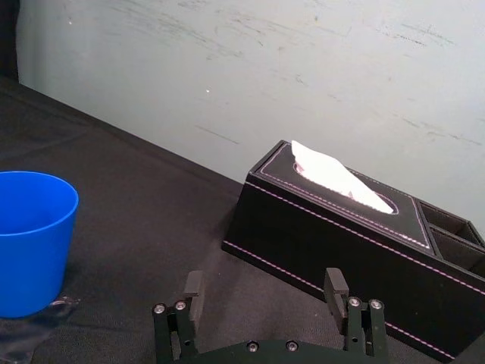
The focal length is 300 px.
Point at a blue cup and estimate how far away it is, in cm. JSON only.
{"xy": [39, 202], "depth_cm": 21.2}
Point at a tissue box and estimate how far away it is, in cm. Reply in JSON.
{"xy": [414, 258], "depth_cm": 24.5}
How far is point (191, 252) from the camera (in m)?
0.296
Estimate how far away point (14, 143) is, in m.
0.359
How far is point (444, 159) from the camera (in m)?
0.565
